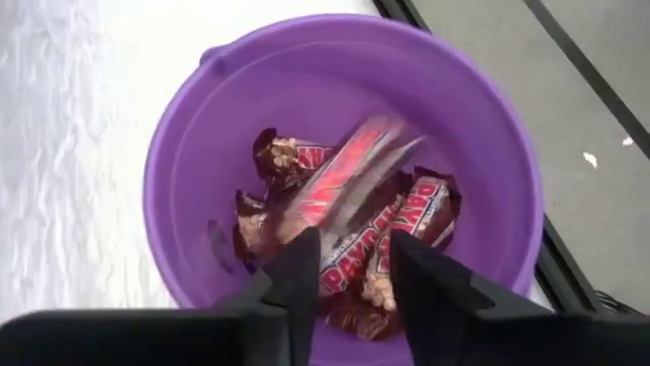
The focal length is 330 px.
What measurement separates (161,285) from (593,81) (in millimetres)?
1647

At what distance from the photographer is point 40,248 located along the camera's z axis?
224mm

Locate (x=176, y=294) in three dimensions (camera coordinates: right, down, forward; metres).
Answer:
(-0.049, 0.036, 0.107)

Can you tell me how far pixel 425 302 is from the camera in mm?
78

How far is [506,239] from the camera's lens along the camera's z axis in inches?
4.94

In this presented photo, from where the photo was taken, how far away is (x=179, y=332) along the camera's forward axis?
0.115 ft

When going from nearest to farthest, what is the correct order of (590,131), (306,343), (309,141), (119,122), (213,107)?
1. (306,343)
2. (213,107)
3. (309,141)
4. (119,122)
5. (590,131)

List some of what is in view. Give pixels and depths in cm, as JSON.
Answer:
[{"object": "dark bar", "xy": [349, 183], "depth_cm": 16.2}]

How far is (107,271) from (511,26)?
164.5cm

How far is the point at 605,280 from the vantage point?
1040mm

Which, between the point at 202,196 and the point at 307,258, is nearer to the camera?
the point at 307,258

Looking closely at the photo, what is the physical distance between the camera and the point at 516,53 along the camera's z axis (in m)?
1.329

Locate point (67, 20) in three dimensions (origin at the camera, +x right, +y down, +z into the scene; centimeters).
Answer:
(-22.9, -14.4, 28.8)

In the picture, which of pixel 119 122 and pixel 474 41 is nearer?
pixel 119 122

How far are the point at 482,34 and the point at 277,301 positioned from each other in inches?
62.71

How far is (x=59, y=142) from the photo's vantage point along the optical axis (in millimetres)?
250

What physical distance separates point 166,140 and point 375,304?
4.25 inches

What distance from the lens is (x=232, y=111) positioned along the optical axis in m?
0.158
